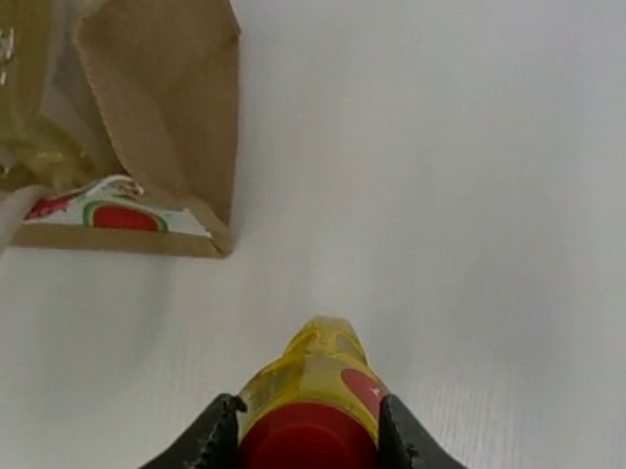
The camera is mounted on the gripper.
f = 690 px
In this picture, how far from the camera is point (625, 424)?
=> 38.3 centimetres
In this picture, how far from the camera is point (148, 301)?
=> 39.6 centimetres
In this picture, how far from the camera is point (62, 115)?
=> 29.4 centimetres
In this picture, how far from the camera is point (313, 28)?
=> 42.6 centimetres
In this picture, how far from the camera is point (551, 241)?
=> 40.3 centimetres
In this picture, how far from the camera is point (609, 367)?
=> 38.9 centimetres
